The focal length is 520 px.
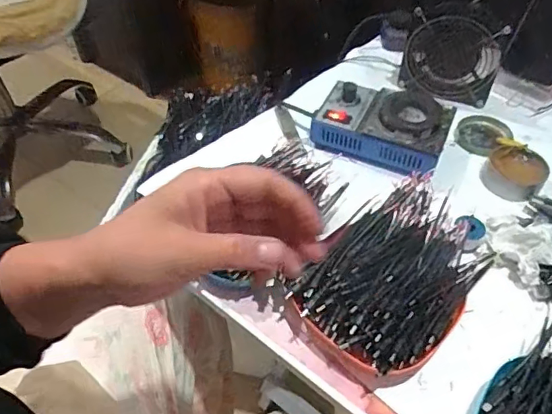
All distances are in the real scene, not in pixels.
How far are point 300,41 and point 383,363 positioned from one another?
0.819 meters

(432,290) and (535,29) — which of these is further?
(535,29)

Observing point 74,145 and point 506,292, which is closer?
point 506,292

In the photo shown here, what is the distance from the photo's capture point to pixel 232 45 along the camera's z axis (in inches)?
53.55

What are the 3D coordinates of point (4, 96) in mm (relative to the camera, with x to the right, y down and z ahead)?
(-657, -267, 1249)

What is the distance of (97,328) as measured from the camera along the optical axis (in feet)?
1.823

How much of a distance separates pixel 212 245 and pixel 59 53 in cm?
149.6

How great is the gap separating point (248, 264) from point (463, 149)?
0.432 metres

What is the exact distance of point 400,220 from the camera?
1.566ft

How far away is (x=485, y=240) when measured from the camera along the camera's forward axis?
0.509m

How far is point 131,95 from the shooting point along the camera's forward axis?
58.85 inches

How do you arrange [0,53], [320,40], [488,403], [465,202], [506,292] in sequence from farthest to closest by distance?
[320,40], [0,53], [465,202], [506,292], [488,403]

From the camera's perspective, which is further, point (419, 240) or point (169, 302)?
point (169, 302)

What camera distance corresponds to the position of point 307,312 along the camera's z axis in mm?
429

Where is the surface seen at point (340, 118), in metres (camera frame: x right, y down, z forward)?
(0.076, -0.104, 0.604)

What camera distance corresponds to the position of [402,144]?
57.5 centimetres

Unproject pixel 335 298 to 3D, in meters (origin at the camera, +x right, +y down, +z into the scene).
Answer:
(0.049, 0.075, 0.427)

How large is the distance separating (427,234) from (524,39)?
38.4 cm

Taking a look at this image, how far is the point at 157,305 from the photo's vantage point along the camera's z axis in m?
0.582

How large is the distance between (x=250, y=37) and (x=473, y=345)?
1043 millimetres

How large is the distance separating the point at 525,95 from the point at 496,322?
0.357 metres

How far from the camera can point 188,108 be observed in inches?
42.86

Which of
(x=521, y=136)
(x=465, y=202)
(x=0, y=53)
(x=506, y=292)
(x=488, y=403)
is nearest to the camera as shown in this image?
(x=488, y=403)
